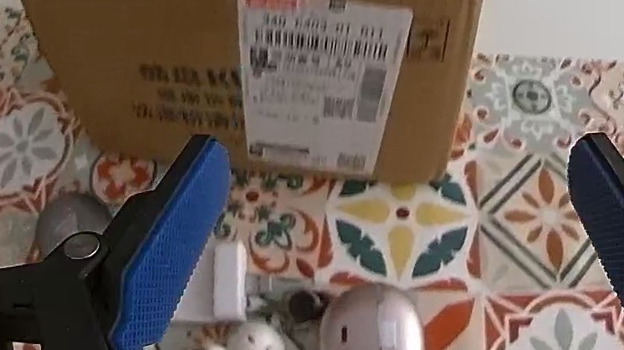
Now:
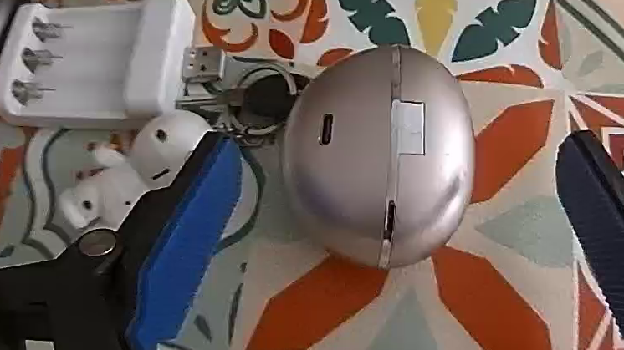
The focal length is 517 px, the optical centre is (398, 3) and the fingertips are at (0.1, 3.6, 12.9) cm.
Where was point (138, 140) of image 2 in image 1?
[232, 339]
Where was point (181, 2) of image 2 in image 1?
[240, 248]
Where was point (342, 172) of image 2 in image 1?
out of view
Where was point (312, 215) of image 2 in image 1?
out of view
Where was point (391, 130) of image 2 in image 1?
[378, 333]
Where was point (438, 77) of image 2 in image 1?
[403, 301]
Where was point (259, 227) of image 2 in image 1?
out of view
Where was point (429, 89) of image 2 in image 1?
[399, 310]
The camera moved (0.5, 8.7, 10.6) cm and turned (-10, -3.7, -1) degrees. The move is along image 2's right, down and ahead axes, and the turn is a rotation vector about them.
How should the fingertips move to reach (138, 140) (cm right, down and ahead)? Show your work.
In image 1: (232, 339)
Lens distortion: too large to triangulate
Estimated depth ≈ 12.9 cm
Right of the camera ≈ -7.3 cm
Down from the camera ≈ 3.9 cm
From the fingertips = (right, down, depth) − fingertips = (-7.3, 3.9, 12.9) − (0.1, 3.6, 12.9) = (-7.4, 0.3, 0.0) cm
Between the fingers? no
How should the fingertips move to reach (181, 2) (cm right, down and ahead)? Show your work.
In image 1: (240, 248)
Lens distortion: too large to triangulate
Estimated depth ≈ 17.1 cm
Right of the camera ≈ -7.6 cm
Down from the camera ≈ 0.0 cm
From the fingertips = (right, down, depth) − fingertips = (-7.6, 0.0, 17.1) − (0.1, 3.6, 12.9) = (-7.7, -3.6, 4.2) cm
Between the fingers? no
